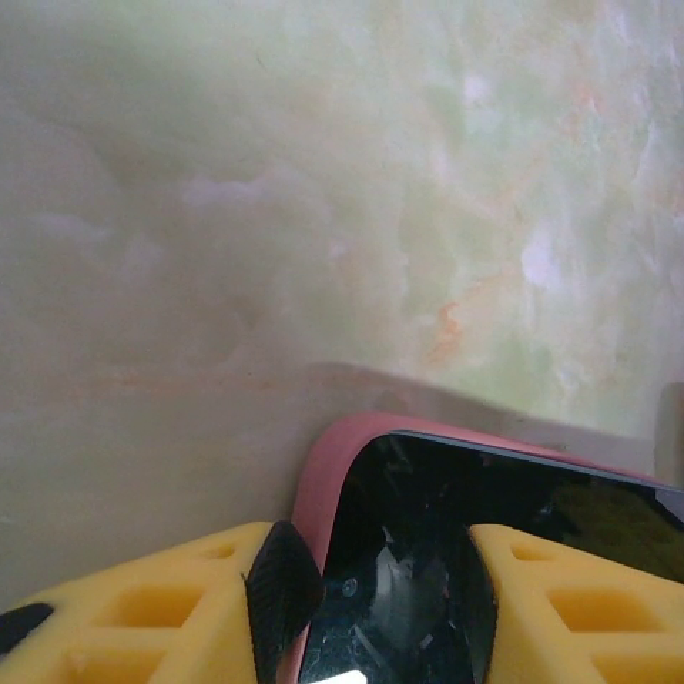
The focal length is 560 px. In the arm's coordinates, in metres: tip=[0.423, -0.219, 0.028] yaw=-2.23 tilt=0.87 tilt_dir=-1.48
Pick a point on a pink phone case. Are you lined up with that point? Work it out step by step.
Pink phone case: pixel (319, 490)
Spot straight below the gripper: (357, 511)
Offset right in the image ~ -0.006 m
Offset up in the image ~ 0.004 m
Image right, in the arm's axes = (cos(yaw), sin(yaw)) = (cos(-2.23), sin(-2.23)) = (-0.612, -0.790)
Image up, in the arm's axes = (-sin(yaw), cos(yaw)) = (0.790, -0.612)
Move = offset right * image right + offset up * image up = -0.006 * (-0.612, -0.790) + 0.004 * (0.790, -0.612) = (0.007, 0.002) m
Goal = tip + move = (0.423, -0.219) + (0.007, 0.002) = (0.430, -0.217) m
Length of the move = sqrt(0.007**2 + 0.002**2) = 0.007 m
Lined up (within 0.02 m)? 0.007 < 0.02, so yes
